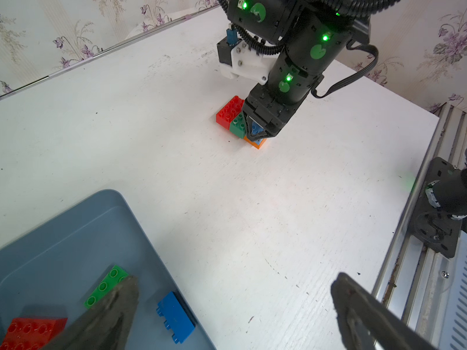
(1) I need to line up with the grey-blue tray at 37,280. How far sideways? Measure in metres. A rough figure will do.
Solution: My estimate is 0.26m left.
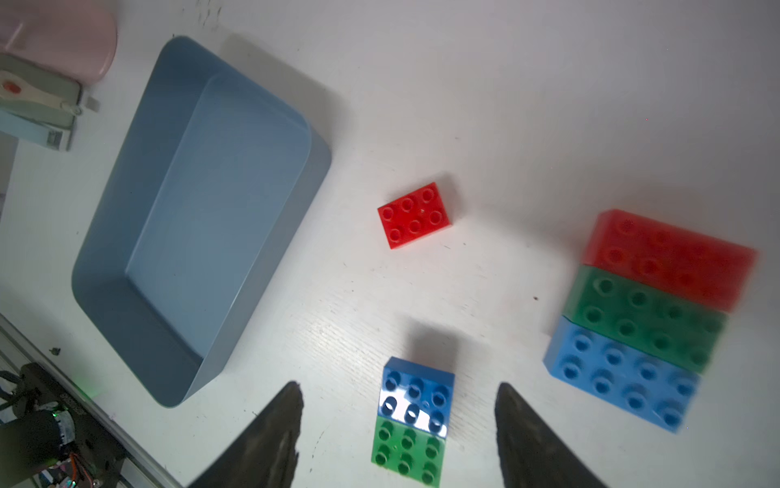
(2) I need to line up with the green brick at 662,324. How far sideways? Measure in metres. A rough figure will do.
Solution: My estimate is 0.14m right.
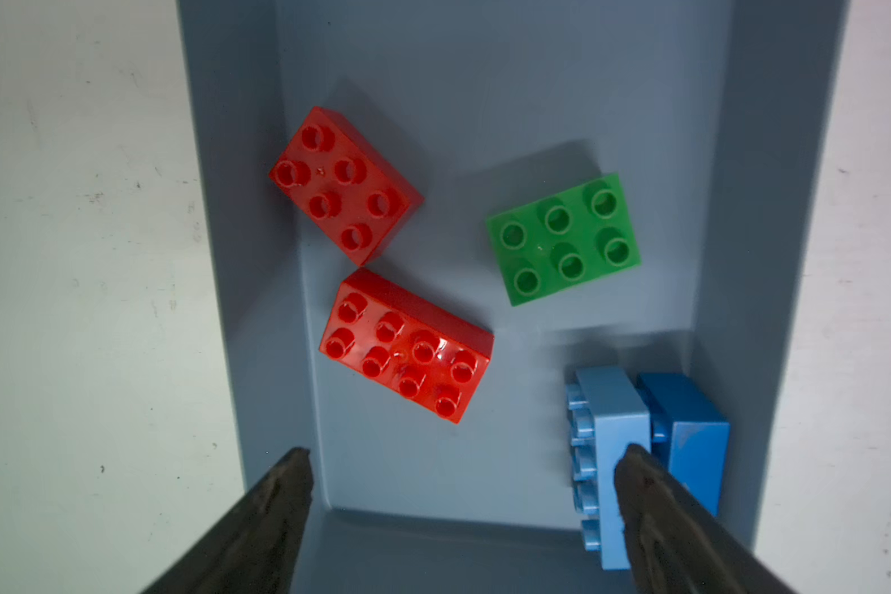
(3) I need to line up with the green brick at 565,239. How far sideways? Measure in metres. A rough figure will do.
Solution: My estimate is 0.03m right.
